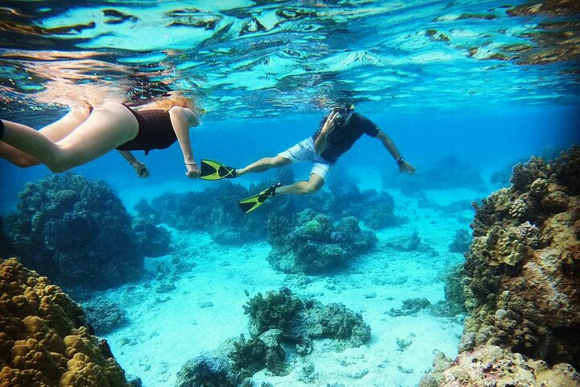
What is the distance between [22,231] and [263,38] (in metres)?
13.0

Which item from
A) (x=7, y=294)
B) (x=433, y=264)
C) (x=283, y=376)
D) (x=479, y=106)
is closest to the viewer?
(x=7, y=294)

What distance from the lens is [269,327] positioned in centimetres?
761

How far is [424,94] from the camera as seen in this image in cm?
2295

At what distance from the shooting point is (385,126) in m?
68.6

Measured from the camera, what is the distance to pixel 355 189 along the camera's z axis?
23062 millimetres

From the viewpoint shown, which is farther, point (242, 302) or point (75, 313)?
point (242, 302)

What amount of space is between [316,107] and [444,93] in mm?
10339

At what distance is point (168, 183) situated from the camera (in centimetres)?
4628

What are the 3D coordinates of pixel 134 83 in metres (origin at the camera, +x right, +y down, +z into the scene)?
(-6.24, -4.42, 11.55)

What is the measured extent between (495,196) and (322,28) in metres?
6.44

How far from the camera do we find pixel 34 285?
3582 mm

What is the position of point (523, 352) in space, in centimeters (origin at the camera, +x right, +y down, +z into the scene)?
(384, 262, 473)

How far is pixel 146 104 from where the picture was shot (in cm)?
1424

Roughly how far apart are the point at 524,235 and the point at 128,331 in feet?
36.3

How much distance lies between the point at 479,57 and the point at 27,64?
17172 millimetres

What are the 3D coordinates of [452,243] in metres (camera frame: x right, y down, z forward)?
(8.40, 2.61, 14.86)

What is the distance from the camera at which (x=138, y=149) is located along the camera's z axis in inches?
189

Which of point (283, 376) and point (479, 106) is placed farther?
point (479, 106)

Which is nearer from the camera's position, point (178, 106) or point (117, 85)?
point (178, 106)

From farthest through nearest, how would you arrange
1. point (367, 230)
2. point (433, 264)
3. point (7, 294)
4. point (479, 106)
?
point (479, 106), point (367, 230), point (433, 264), point (7, 294)

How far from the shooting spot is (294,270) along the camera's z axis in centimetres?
1224

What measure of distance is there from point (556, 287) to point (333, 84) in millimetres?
12861
